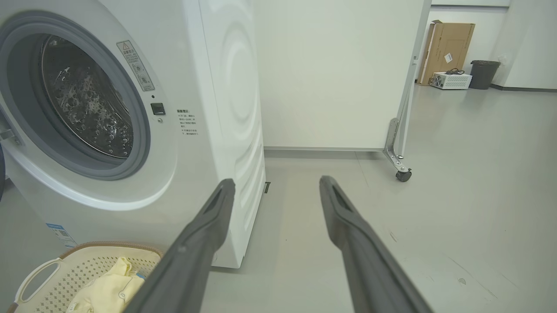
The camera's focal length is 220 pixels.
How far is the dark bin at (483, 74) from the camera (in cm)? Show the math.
Physical size ≈ 27.1 cm
Endpoints: (470, 73), (494, 76)
Size in pixels = √((494 − 470)² + (76 − 73)²) = 24 px
Distance = focal length × physical size / size in pixels = 220 × 27.1 / 24 = 248.4 cm
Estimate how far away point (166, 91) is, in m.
0.345
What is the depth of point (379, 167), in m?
1.049
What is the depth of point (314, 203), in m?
0.840
